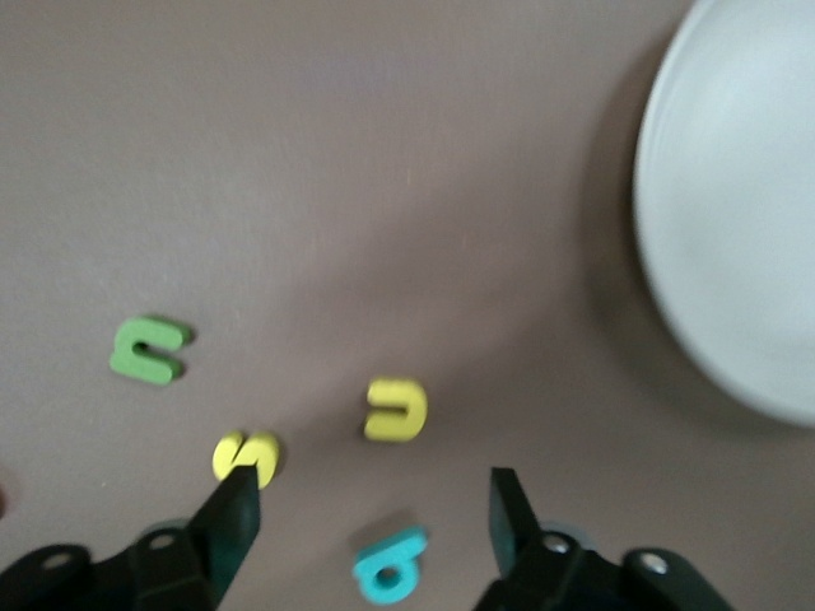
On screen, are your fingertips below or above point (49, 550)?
above

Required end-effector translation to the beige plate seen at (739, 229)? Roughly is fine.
6 inches right; 3 inches up; 2 inches forward

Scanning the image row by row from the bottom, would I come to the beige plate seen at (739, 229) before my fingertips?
no

